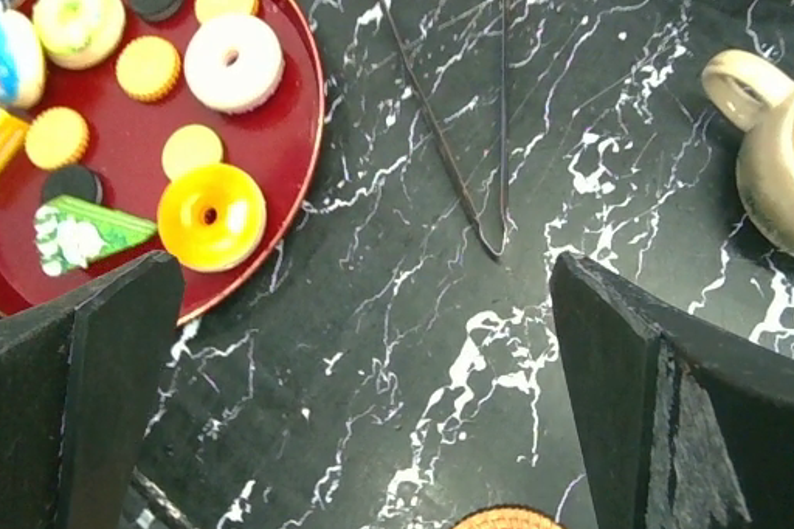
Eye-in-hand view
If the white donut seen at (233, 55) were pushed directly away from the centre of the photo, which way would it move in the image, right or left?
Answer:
Left.
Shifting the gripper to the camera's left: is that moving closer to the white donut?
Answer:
Yes.
